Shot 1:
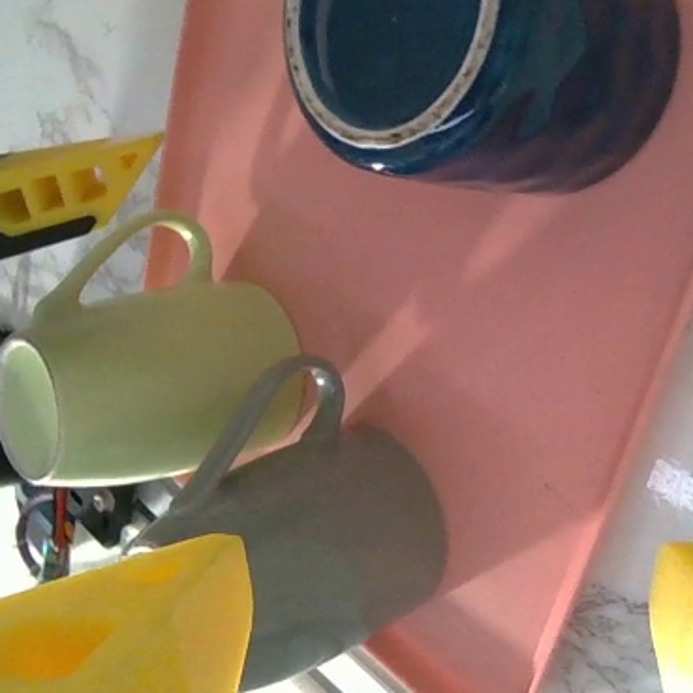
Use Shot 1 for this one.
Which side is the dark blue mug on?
right

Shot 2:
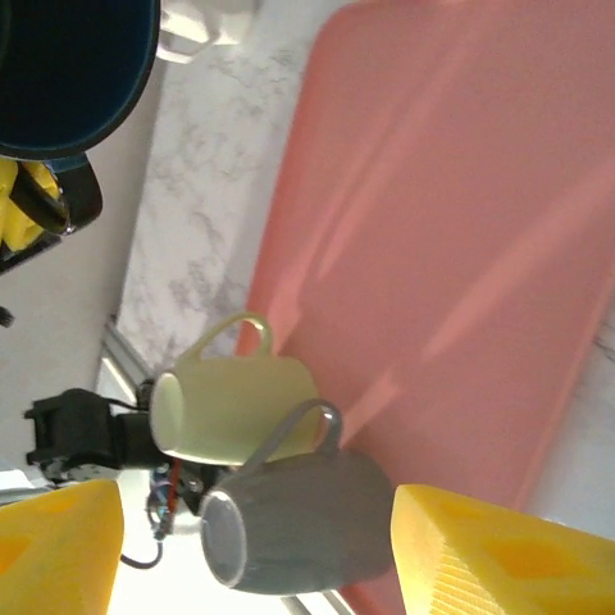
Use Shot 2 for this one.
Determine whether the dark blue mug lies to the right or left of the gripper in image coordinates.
left

